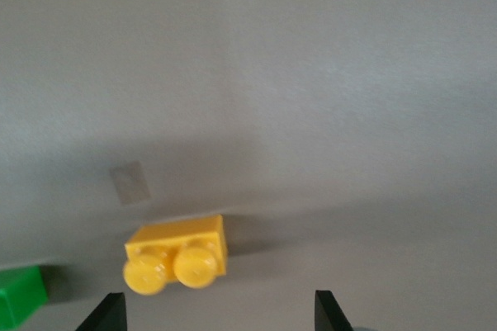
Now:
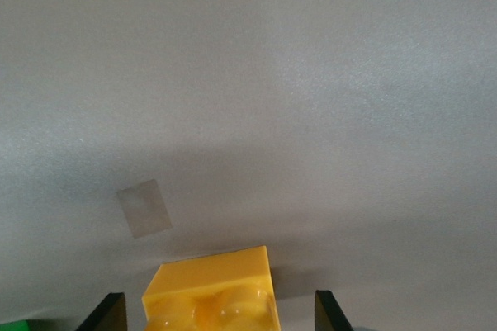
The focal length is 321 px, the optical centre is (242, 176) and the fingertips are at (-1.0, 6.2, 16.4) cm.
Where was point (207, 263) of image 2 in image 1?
[175, 224]
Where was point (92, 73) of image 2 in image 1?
[92, 78]
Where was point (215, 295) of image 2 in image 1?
[178, 245]
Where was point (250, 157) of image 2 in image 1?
[212, 147]
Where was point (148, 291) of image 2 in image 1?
[130, 241]
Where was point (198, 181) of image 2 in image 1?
[172, 163]
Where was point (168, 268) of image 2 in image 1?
[146, 228]
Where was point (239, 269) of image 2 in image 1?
[198, 229]
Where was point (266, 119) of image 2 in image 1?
[224, 118]
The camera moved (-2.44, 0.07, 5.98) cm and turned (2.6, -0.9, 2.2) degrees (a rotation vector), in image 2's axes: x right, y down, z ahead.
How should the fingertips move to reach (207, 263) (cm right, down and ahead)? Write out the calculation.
Match in image 1: (175, 224)
Lens distortion: small
With the camera's turn undone = (175, 224) rotated by (-2.6, 0.9, -2.2) degrees = (182, 241)
Shift in x = 182 - 207 = -25 px
Pixels from centre = 182 - 242 = -60 px
Depth = (focal length * move right - pixels from centre * move ahead) / shift = (321 * (-2.44) - (-60) * 5.98) / (-25) = (-783.24 - (-358.8)) / (-25) = -424.44 / (-25) = 17.0 cm
Right of the camera = (x - centre x) * depth / focal length = (207 - 242) * 17.0 / 321 = -1.9 cm
Down from the camera = (y - centre y) * depth / focal length = (263 - 176) * 17.0 / 321 = 4.6 cm
From the fingertips = (right, down, depth) - fingertips = (-1.9, 4.6, 17.0) - (-1.0, 6.2, 16.4) = (-0.9, -1.6, 0.6) cm
Between the fingers? maybe
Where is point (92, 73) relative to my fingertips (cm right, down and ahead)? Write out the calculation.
Match in image 1: (92, 78)
Lens distortion: small
With the camera's turn undone = (92, 78) rotated by (-2.6, 0.9, -2.2) degrees = (97, 100)
Shift in y = 100 - 73 = 27 px
Pixels from centre = 100 - 176 = -76 px
Depth = (focal length * move down - pixels from centre * move ahead) / shift = (321 * 0.07 - (-76) * 5.98) / 27 = (22.47 - (-454.48)) / 27 = 476.95 / 27 = 17.7 cm
Right of the camera: about -8.3 cm
Down from the camera: about -5.8 cm
From the fingertips = (right, down, depth) - fingertips = (-8.3, -5.8, 17.7) - (-1.0, 6.2, 16.4) = (-7.3, -12.0, 1.3) cm
Between the fingers? no
